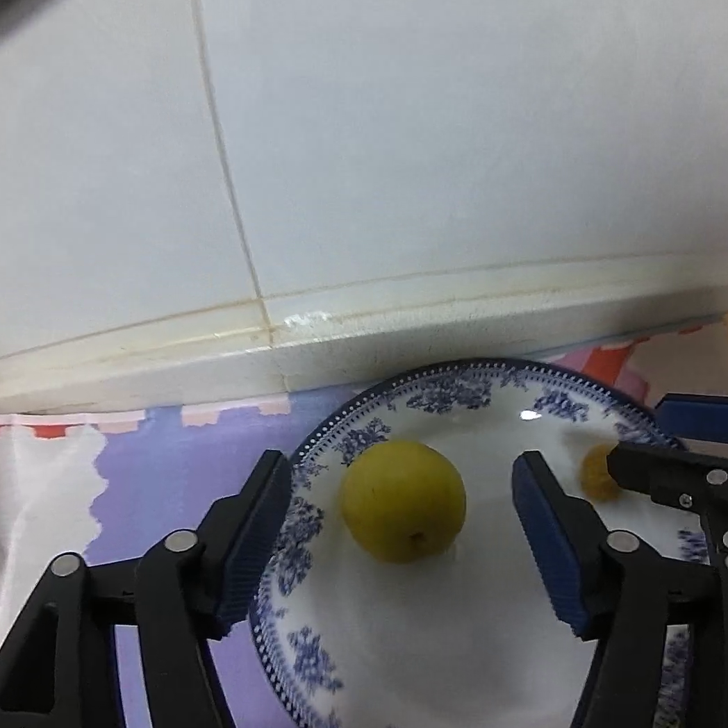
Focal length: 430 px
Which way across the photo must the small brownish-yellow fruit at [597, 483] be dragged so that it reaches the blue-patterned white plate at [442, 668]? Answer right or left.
left

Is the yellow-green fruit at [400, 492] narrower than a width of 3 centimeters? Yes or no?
no

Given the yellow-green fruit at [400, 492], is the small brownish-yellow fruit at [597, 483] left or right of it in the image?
right

